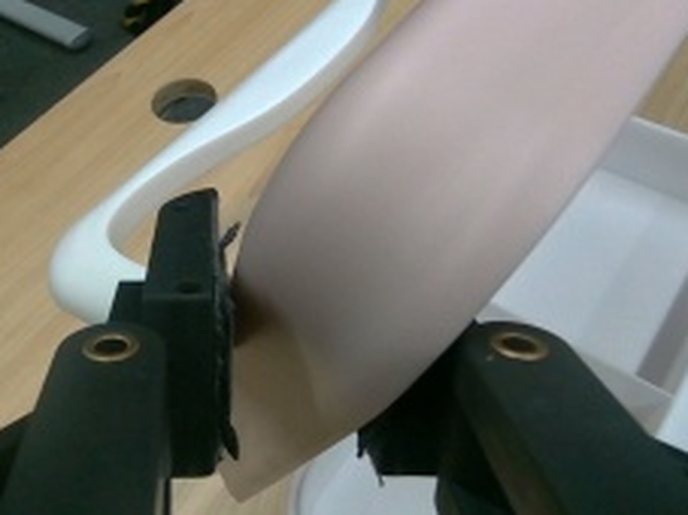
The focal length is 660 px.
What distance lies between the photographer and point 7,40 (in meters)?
1.55

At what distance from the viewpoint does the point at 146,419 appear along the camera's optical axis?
0.06 meters

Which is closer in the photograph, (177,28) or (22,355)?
(22,355)

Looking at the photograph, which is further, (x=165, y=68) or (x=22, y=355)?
(x=165, y=68)

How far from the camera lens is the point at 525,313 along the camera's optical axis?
0.26m

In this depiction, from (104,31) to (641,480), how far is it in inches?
68.72

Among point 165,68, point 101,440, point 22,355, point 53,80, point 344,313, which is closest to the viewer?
point 101,440

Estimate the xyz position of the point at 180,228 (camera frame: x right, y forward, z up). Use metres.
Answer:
(-0.025, 0.100, 0.005)

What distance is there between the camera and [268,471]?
0.10 meters

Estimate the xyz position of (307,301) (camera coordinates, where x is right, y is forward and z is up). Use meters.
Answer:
(-0.005, 0.082, -0.005)

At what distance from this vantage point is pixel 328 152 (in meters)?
0.08

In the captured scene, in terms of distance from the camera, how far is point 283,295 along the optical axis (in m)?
0.08

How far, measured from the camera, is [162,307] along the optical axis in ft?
0.26

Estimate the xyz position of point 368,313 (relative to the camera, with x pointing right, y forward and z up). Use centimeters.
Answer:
(0.3, 7.9, -0.7)

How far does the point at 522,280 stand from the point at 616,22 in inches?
7.93

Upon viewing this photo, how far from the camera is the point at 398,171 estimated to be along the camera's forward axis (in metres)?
0.07

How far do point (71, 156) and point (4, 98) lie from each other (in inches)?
46.55

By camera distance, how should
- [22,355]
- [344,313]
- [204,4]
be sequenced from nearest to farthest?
[344,313], [22,355], [204,4]

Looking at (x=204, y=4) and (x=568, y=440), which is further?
(x=204, y=4)

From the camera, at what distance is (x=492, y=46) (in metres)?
0.08

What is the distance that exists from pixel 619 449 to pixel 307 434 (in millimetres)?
41

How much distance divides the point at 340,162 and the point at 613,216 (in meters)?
0.24
